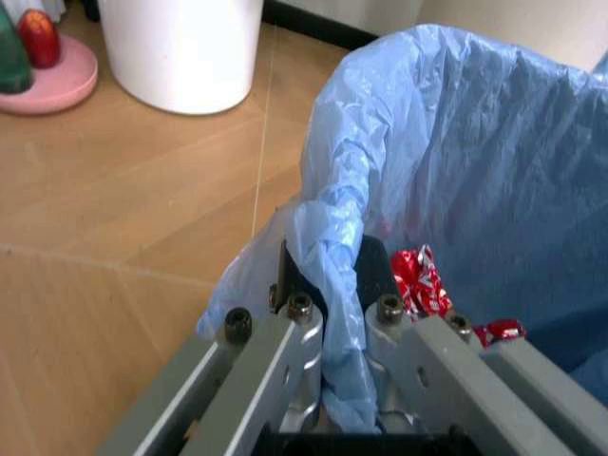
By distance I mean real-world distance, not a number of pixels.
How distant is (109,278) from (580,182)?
20.79 inches

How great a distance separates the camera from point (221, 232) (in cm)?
54.4

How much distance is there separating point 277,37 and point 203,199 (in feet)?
2.001

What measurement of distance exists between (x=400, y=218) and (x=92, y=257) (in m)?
0.463

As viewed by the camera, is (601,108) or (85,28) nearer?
(601,108)

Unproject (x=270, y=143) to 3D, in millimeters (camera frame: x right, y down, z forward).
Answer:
(-71, -144, 700)

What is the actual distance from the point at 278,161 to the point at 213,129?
153 mm

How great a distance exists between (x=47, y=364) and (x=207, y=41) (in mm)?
471

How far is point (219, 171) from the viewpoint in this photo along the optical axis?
61.5cm

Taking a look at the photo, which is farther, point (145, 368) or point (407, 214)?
point (145, 368)

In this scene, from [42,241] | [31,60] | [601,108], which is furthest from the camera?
[31,60]

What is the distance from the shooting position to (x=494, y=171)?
17.2 cm

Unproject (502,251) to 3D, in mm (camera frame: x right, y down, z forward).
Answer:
(127, 11, 193)

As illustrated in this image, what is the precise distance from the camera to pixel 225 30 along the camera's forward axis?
60.0cm

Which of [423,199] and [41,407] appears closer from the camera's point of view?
[423,199]

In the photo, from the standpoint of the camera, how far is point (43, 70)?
0.618m

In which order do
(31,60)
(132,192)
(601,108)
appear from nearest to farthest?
(601,108) → (132,192) → (31,60)

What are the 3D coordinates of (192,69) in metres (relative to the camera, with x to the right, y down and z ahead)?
(-0.219, -0.238, 0.612)

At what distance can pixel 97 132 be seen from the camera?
574mm

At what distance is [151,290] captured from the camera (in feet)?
1.517

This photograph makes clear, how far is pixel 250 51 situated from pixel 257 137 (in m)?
0.147

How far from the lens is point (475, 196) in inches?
7.13

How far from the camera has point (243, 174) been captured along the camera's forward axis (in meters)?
0.629
